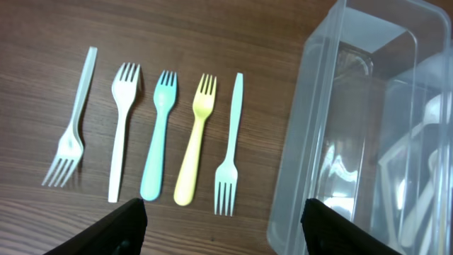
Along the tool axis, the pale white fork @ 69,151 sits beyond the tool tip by 146 mm.
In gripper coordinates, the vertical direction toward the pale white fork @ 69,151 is down.
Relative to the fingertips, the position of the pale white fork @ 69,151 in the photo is higher.
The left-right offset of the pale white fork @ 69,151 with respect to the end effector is 175 mm to the left.
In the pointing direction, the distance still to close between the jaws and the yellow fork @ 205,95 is 209 mm.
